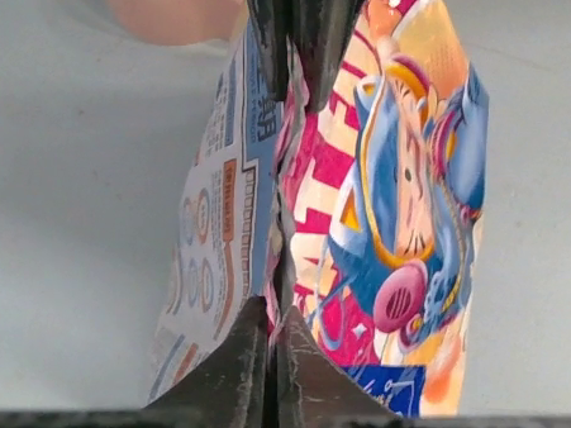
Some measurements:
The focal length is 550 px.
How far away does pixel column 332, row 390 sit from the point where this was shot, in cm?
The depth is 8.5 cm.
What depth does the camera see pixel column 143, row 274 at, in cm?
44.1 cm.
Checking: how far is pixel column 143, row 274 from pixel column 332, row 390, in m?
Approximately 0.377 m.
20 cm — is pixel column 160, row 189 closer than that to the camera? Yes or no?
No.
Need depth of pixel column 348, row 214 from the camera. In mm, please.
Looks like 177 mm.
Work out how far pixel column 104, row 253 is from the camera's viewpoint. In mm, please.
450 mm, roughly.
